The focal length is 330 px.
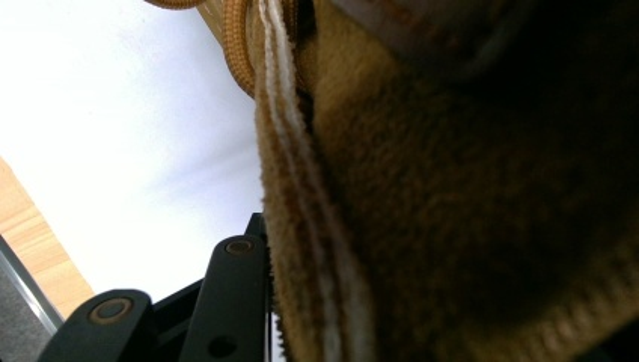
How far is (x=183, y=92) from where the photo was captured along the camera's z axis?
16.5cm

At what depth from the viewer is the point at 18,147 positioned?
0.170 m

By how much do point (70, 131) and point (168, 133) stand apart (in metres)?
0.051

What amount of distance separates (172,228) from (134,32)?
10.2 centimetres

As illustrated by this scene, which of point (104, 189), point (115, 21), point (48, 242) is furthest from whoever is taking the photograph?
point (48, 242)

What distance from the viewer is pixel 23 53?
0.520ft

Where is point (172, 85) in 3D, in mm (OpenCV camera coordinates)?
(-74, -48, 164)

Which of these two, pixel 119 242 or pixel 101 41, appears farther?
pixel 119 242

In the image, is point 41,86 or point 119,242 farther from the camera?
point 119,242

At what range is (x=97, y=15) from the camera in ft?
0.507

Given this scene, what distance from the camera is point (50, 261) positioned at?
0.661ft

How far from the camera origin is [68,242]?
0.603 ft

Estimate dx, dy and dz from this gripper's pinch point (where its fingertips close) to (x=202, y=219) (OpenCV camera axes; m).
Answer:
(-0.075, 0.014, 0.070)

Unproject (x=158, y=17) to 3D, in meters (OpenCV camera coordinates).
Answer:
(-0.077, -0.078, 0.155)

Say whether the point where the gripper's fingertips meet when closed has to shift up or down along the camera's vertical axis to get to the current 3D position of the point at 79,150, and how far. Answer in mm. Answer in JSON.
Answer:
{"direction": "up", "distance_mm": 24}

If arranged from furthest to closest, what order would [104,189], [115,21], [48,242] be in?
[48,242] > [104,189] > [115,21]

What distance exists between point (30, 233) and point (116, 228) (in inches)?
2.51

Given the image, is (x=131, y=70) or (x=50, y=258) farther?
(x=50, y=258)

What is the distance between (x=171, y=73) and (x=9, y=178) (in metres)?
0.123

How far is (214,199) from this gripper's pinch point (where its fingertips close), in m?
0.095

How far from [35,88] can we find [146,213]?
8.2 cm

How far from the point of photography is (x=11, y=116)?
0.166 m

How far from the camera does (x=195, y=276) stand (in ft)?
0.632

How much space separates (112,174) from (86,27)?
2.85 inches

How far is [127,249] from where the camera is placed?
18.6 cm

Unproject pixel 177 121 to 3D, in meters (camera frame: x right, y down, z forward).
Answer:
(-0.074, -0.031, 0.169)
